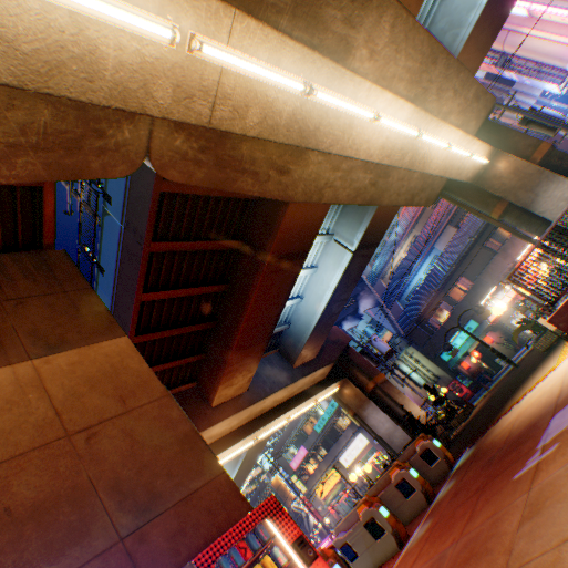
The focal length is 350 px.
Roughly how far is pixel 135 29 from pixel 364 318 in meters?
36.1

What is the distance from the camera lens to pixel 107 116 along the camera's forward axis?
5707 mm

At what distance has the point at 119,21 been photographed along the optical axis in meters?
4.01

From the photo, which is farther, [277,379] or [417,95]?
[277,379]

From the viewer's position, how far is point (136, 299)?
10.4m

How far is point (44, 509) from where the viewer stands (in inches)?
145

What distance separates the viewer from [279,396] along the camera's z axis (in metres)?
17.5

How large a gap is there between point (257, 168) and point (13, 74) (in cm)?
493

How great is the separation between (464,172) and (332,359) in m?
11.5

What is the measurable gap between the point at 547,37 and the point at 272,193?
26.7 m

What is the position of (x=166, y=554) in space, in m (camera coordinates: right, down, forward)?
(-1.32, 3.05, 3.74)

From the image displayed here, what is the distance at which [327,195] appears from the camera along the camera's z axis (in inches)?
393

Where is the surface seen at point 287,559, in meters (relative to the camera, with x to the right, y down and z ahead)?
(0.03, 2.91, 3.54)

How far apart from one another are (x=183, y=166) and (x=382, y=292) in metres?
32.0

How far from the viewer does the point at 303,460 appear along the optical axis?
44.5 metres

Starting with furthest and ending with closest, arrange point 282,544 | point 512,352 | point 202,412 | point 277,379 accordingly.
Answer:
1. point 512,352
2. point 277,379
3. point 202,412
4. point 282,544

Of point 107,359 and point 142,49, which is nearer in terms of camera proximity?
point 142,49

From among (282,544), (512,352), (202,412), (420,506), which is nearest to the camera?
(282,544)

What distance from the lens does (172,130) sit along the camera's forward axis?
6.74 metres

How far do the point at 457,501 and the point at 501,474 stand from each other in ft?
4.77

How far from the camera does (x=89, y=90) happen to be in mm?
4179

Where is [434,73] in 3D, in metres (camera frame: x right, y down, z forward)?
(4.06, -5.66, 10.19)
